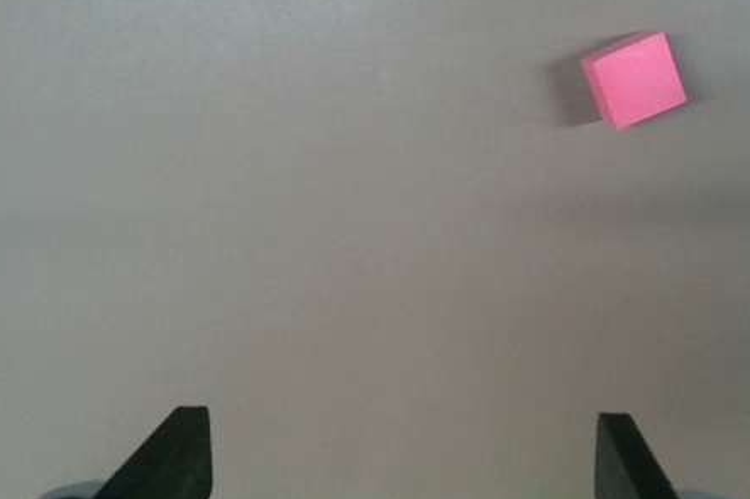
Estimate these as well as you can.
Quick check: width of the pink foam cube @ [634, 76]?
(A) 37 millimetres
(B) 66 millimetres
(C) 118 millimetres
B
